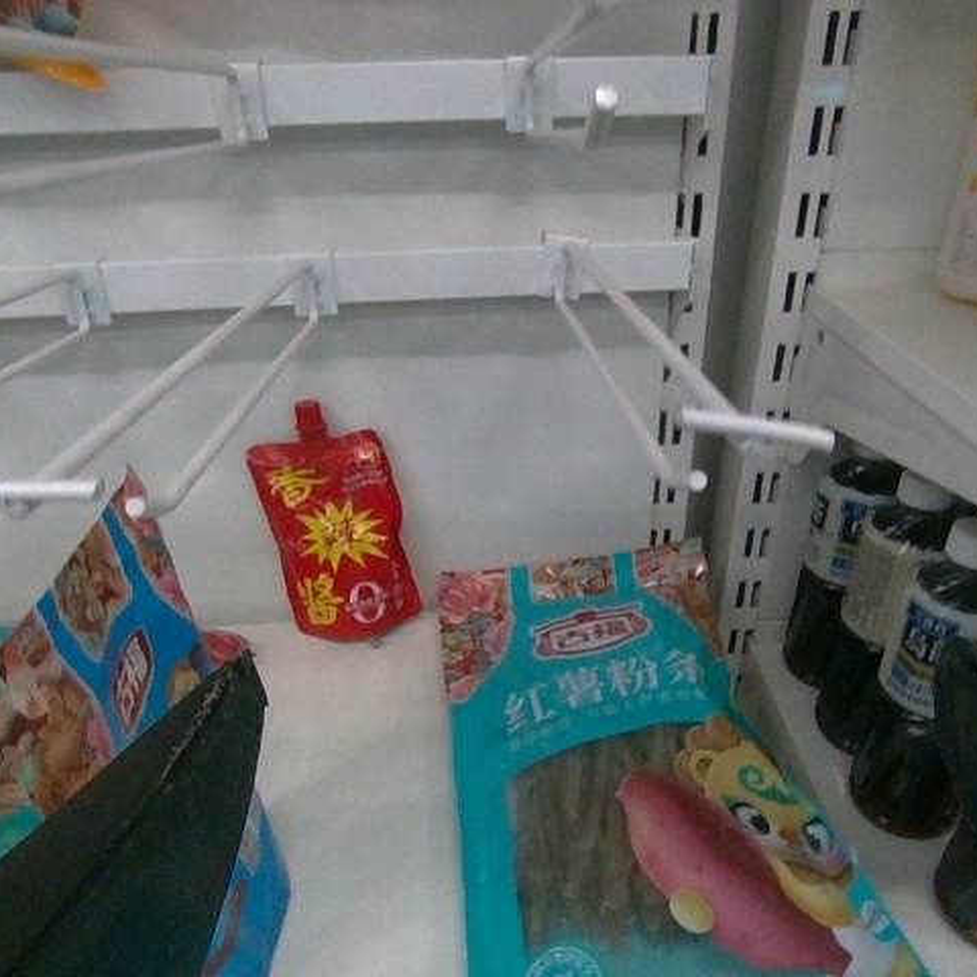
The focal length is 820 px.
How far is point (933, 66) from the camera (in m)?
0.469
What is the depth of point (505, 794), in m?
0.448
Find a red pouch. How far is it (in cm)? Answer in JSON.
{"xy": [326, 489], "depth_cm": 55.7}
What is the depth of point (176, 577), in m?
0.363
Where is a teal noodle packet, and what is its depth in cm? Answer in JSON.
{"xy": [638, 839], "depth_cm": 39.7}
